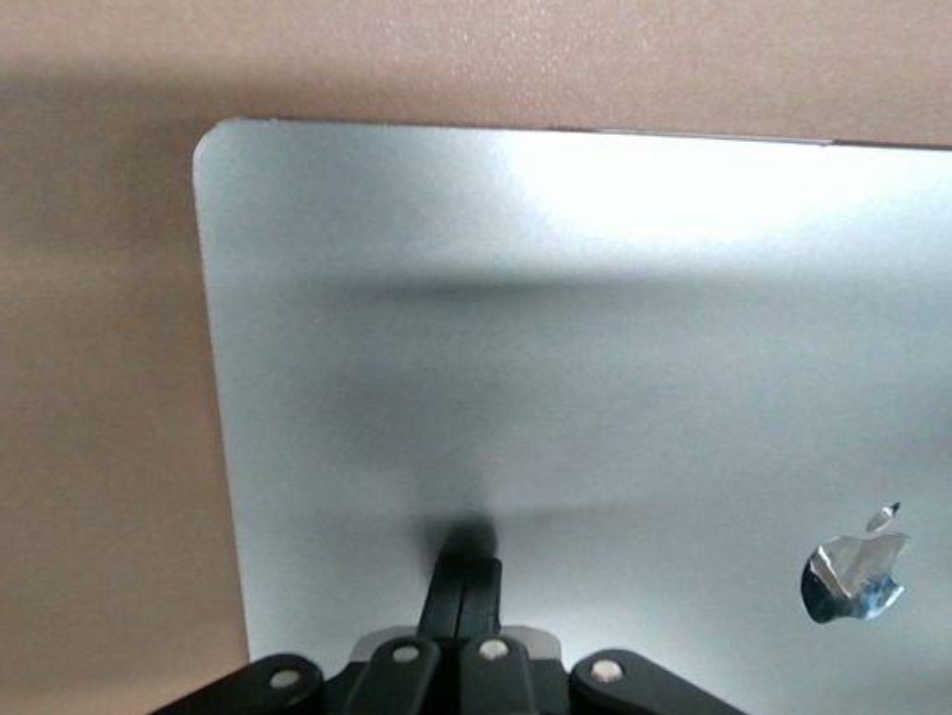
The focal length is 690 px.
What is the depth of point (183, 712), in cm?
10.1
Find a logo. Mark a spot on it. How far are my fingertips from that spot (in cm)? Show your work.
Where the fingertips would meet: pixel (468, 597), depth ≈ 16.4 cm
Logo: pixel (857, 567), depth ≈ 19.0 cm
Ahead = object depth − fingertip depth = 19.0 − 16.4 = 2.6 cm
Right of the fingertips ≈ 10.7 cm
Down from the fingertips ≈ 0.2 cm
Total distance = √(ahead² + right² + down²) = √(2.6² + 10.7² + 0.2²) = 11.0 cm
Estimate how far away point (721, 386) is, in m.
0.161
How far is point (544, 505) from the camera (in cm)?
16.5
